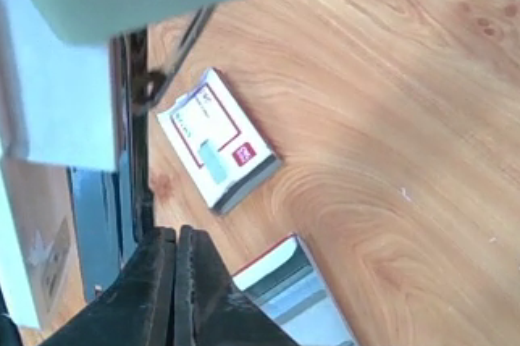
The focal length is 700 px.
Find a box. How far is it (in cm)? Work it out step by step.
Pixel: (230, 160)
Opposite edges: (183, 164), (248, 119)
Size in pixels = sqrt((248 - 183)**2 + (164 - 119)**2) = 79 px
Real size ~ 3.8 cm
Distance from the camera = focal length * real size / size in pixels = 700 * 3.8 / 79 = 33.7 cm
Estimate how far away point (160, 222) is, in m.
0.349
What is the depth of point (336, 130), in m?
0.306
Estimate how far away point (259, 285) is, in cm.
28.9
